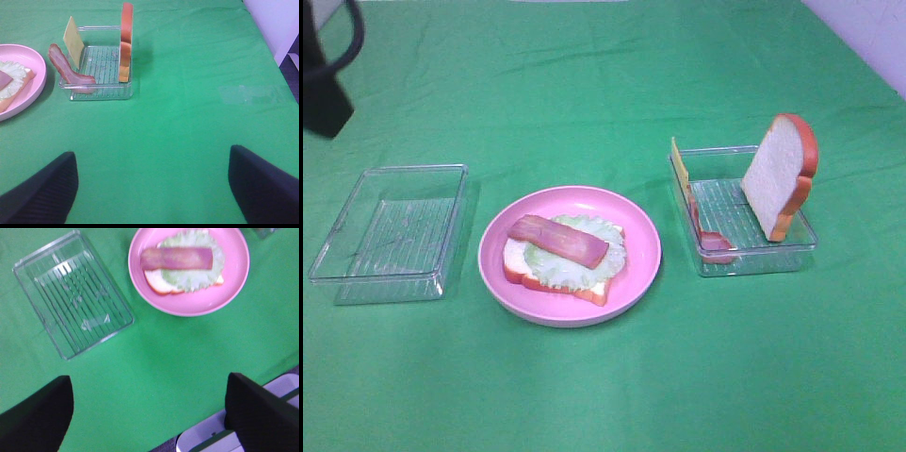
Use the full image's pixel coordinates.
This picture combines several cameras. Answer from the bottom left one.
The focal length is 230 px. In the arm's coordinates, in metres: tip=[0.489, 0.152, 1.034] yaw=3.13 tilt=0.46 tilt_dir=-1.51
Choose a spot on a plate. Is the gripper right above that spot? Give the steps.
Plate: pixel (196, 309)
Spot straight below the gripper: (150, 362)
Offset right in the picture ≈ 0.080 m
Offset up in the picture ≈ 0.095 m
Picture right, in the arm's axes = (cos(yaw), sin(yaw)) = (cos(3.13), sin(3.13)) = (-1.000, 0.012)
Picture up, in the arm's axes = (-sin(yaw), cos(yaw)) = (-0.012, -1.000)
Move = offset right × picture right + offset up × picture up = 0.080 × (-1.000, 0.012) + 0.095 × (-0.012, -1.000) = (-0.081, -0.094) m
Target = tip + move = (0.489, 0.152) + (-0.081, -0.094) = (0.408, 0.058) m
Distance to move = √((-0.081)² + (-0.094)²) = 0.124 m
Lined up (within 0.02 m)? 0.124 ≥ 0.02, so no
